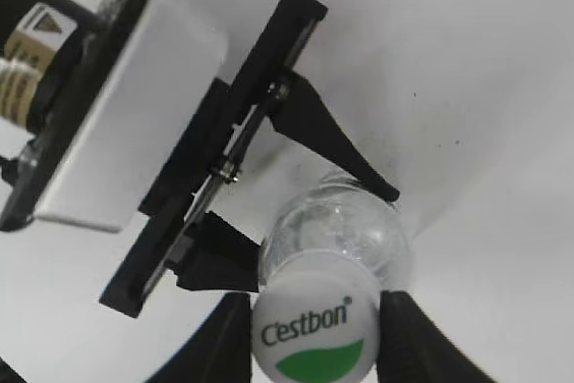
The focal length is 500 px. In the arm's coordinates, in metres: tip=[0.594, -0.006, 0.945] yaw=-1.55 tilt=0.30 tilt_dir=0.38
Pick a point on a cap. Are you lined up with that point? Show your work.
Cap: pixel (314, 339)
Where the gripper would land: (317, 330)
Error right in the image ~ 0.001 m
Error up in the image ~ 0.001 m
Image right, in the arm's axes = (cos(yaw), sin(yaw)) = (cos(-1.55), sin(-1.55)) = (0.021, -1.000)
Image up, in the arm's axes = (-sin(yaw), cos(yaw)) = (1.000, 0.021)
Move = error right * image right + error up * image up = 0.001 * (0.021, -1.000) + 0.001 * (1.000, 0.021) = (0.001, -0.001) m
Target = tip + move = (0.594, -0.006) + (0.001, -0.001) = (0.595, -0.007) m
Distance to move = sqrt(0.001**2 + (-0.001)**2) = 0.001 m
Lined up (within 0.02 m)? 0.001 < 0.02, so yes
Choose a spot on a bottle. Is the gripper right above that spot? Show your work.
Bottle: pixel (345, 229)
Where the gripper would land: (317, 330)
Error right in the image ~ 0.006 m
Error up in the image ~ 0.021 m
Image right, in the arm's axes = (cos(yaw), sin(yaw)) = (cos(-1.55), sin(-1.55)) = (0.021, -1.000)
Image up, in the arm's axes = (-sin(yaw), cos(yaw)) = (1.000, 0.021)
Move = error right * image right + error up * image up = 0.006 * (0.021, -1.000) + 0.021 * (1.000, 0.021) = (0.021, -0.006) m
Target = tip + move = (0.594, -0.006) + (0.021, -0.006) = (0.615, -0.012) m
Distance to move = sqrt(0.021**2 + (-0.006)**2) = 0.022 m
Lined up (within 0.02 m)? 0.022 >= 0.02, so no
